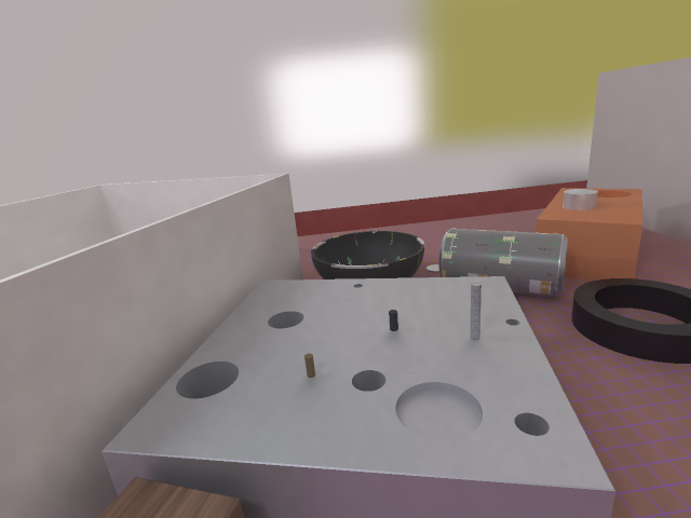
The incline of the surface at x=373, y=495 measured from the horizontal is 90°.
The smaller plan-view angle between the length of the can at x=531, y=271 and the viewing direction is 58°.
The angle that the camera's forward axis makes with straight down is 71°.
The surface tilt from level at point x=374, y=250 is 59°.
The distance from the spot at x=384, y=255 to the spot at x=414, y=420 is 13.7 inches.
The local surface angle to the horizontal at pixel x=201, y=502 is 0°.
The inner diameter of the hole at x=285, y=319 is 1.0 inches.
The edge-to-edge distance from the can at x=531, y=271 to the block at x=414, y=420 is 3.0 inches.
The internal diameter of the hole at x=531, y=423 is 0.5 inches.
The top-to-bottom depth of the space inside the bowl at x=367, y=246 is 1.9 inches.
